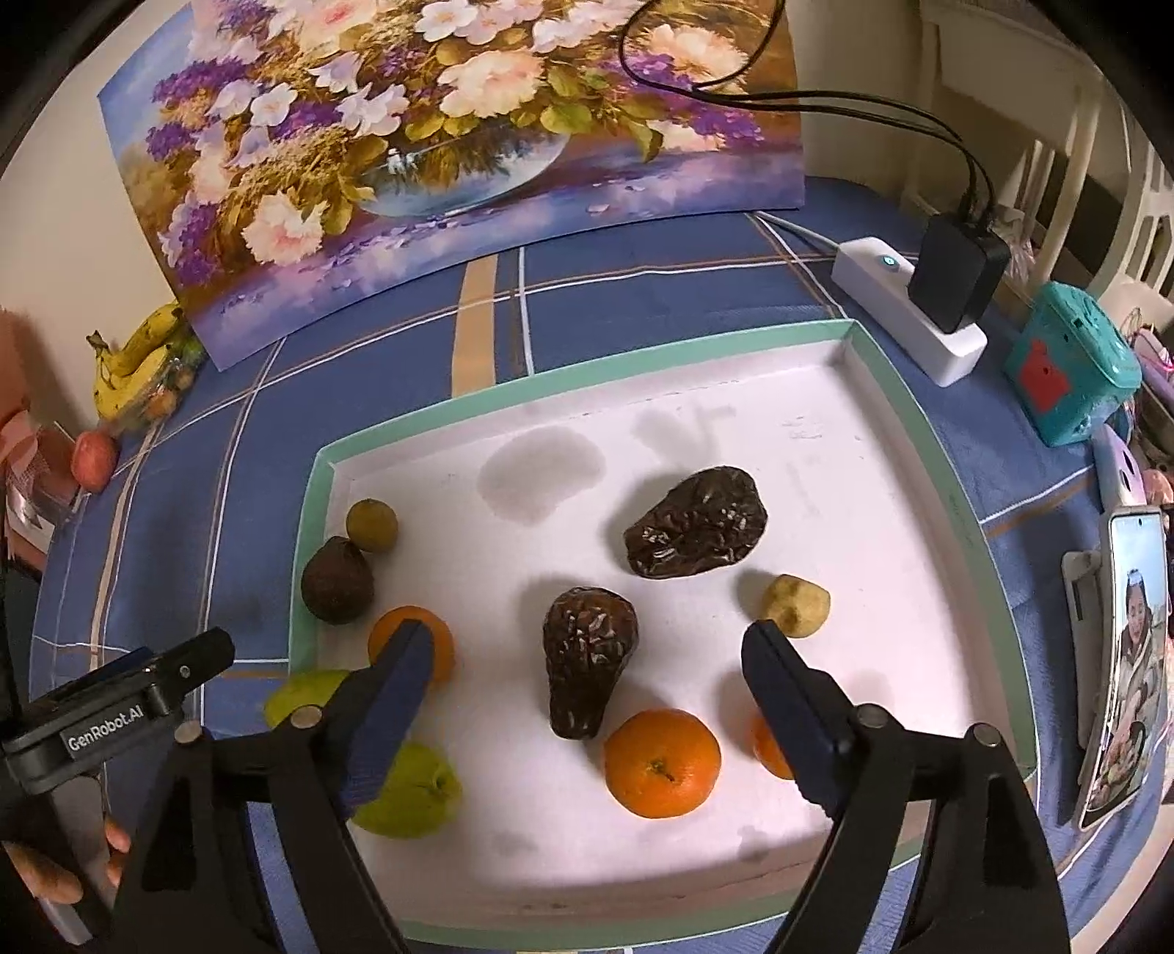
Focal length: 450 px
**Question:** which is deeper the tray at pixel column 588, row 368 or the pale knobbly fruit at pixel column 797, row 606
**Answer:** tray

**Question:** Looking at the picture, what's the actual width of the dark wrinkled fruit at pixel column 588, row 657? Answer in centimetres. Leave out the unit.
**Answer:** 2.8

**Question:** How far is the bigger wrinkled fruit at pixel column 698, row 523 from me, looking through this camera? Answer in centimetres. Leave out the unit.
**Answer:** 15.6

